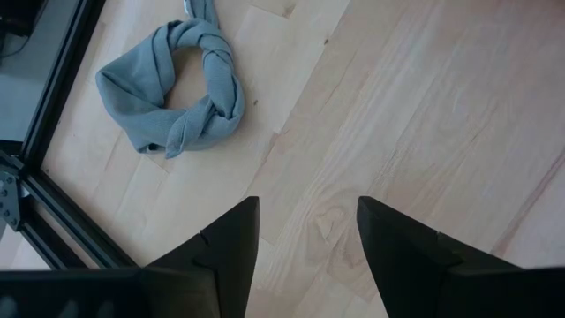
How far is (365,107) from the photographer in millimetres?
237

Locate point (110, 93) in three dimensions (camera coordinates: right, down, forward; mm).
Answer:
(-168, -67, 274)

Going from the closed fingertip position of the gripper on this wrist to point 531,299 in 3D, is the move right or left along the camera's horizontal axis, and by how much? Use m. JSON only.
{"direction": "right", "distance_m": 0.024}

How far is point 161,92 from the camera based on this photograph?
0.985 ft

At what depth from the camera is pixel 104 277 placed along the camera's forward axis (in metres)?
0.034

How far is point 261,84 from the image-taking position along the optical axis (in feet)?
0.898

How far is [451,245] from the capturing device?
0.067m

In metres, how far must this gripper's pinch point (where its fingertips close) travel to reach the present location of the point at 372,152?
0.141

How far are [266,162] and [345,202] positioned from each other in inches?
3.21

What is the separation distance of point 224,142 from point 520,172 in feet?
0.797

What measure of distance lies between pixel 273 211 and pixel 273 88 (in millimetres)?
115

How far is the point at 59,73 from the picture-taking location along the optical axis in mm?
365

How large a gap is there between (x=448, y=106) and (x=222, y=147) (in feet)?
0.662

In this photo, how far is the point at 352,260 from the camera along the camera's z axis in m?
0.237

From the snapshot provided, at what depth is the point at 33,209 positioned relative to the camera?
382 millimetres

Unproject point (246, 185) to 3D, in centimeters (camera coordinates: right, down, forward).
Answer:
(-3.7, 2.3, 27.6)

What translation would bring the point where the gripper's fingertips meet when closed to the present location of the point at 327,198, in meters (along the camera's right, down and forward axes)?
(0.026, 0.012, 0.137)

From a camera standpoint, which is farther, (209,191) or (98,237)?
(98,237)

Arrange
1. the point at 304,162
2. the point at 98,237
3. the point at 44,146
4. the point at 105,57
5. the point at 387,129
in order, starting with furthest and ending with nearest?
the point at 44,146 → the point at 105,57 → the point at 98,237 → the point at 304,162 → the point at 387,129

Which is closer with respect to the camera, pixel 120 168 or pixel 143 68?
pixel 143 68

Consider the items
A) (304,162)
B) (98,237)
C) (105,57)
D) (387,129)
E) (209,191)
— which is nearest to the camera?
(387,129)

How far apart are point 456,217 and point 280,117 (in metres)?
0.164

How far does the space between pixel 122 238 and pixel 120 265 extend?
3.4cm

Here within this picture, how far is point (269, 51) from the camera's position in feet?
0.891

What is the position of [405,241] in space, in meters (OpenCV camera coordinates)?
(0.030, 0.020, 0.071)

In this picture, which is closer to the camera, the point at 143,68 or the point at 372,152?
the point at 372,152

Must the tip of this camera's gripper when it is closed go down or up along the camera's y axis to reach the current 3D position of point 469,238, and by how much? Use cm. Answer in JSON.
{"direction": "down", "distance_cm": 3.6}
